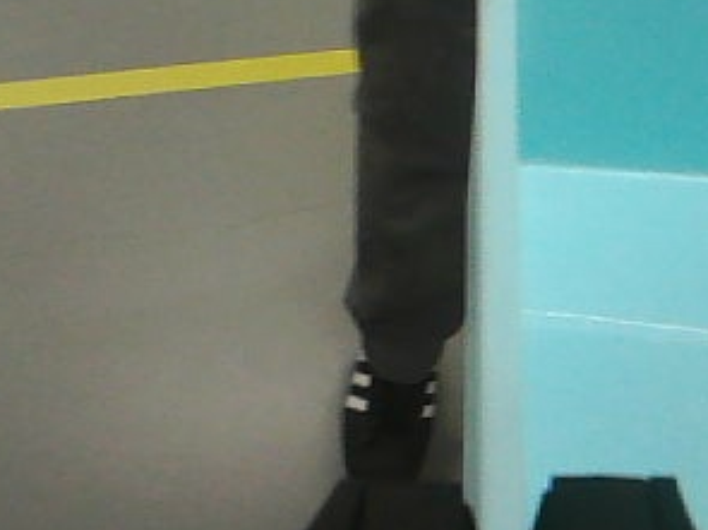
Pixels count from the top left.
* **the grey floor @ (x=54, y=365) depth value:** 4 ft
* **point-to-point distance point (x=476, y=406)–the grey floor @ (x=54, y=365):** 3 ft
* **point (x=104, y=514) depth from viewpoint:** 4 ft
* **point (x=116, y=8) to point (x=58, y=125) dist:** 1 ft
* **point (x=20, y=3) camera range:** 6 ft
